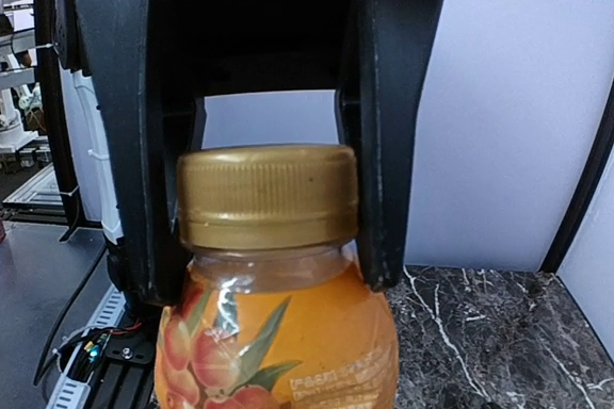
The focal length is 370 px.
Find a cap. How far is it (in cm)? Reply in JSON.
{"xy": [256, 198], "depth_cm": 6.1}
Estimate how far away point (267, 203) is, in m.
0.06
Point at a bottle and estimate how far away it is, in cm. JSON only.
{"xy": [277, 348], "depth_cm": 6.4}
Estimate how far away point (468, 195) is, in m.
0.62
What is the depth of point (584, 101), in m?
0.52
